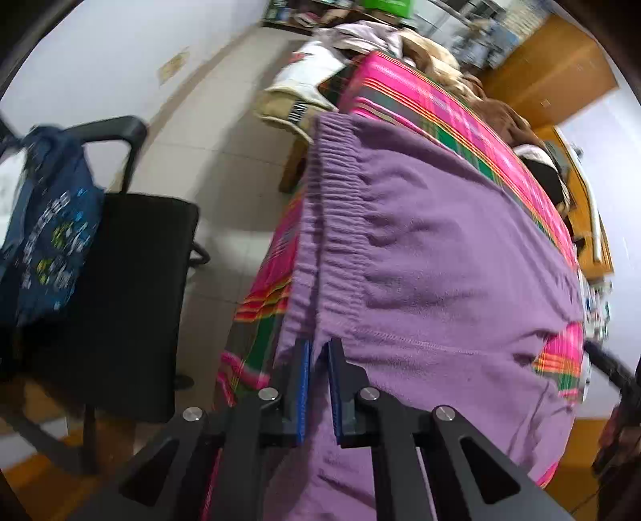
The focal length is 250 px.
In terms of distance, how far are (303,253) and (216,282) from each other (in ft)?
2.371

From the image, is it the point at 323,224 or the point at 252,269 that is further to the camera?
the point at 252,269

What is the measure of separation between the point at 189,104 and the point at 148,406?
1284mm

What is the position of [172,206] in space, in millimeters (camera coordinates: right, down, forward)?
(-282, -142, 398)

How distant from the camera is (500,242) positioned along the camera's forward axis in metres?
0.211

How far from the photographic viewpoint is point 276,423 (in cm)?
6.9

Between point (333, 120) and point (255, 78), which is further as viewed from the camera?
point (255, 78)

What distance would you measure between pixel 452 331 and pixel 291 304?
0.116 meters

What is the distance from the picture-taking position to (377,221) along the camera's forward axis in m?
0.148

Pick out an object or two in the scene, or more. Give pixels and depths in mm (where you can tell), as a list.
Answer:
- blue garment [48,240]
- black chair [132,280]: 348 mm
- wooden wardrobe [549,72]

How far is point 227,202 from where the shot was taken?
0.842 metres

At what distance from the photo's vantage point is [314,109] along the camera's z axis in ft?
1.674

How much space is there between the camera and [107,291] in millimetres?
323

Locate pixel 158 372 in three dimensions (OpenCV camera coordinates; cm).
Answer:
(-28.1, 16.1, 34.2)

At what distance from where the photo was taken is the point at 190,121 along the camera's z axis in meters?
0.857

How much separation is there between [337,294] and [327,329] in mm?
20

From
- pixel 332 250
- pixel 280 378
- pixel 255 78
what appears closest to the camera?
pixel 280 378

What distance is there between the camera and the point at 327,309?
0.425ft
